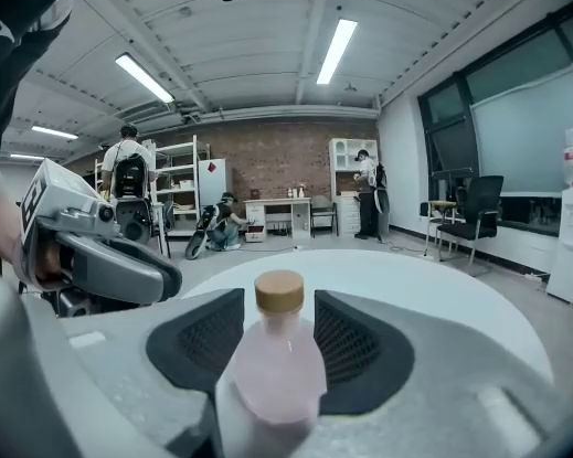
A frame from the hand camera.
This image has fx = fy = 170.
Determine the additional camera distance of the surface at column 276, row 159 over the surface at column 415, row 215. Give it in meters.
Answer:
About 0.68m
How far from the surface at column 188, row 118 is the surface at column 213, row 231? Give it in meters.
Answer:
About 2.51m
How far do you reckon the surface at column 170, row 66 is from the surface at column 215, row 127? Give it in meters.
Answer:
About 1.67m
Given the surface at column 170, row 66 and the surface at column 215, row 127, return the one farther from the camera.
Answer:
The surface at column 215, row 127
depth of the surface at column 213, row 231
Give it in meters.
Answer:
About 2.29m
